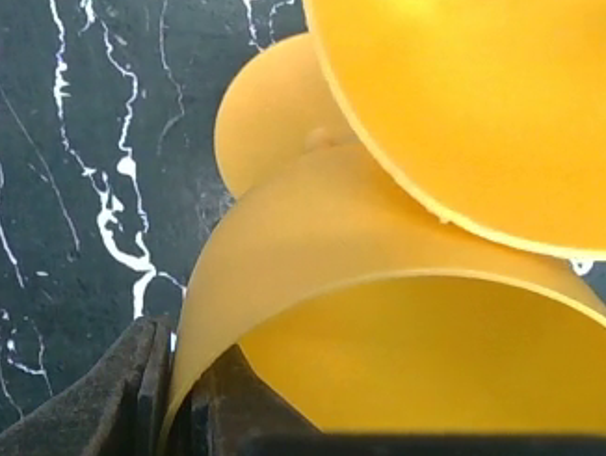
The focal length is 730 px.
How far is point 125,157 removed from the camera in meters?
0.266

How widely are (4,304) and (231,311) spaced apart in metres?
0.201

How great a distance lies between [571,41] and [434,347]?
0.071m

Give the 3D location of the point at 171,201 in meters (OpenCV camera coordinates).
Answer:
(-0.049, -0.010, 0.270)

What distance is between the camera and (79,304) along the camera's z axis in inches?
11.15

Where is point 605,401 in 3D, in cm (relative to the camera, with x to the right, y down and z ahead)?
(5.4, 3.2, 13.9)

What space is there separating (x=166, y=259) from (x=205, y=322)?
16.1cm

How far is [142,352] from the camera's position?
4.54 inches

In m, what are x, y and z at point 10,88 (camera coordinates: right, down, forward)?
(-0.107, -0.051, 0.259)

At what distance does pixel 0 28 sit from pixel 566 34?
0.189 metres

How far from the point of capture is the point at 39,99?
0.852 ft

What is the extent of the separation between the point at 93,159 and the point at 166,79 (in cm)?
4.1

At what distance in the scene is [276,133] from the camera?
0.821 feet

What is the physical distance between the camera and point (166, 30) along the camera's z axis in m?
0.252

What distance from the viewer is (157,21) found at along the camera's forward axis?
251mm

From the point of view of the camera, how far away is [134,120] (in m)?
0.262

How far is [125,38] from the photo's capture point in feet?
0.830
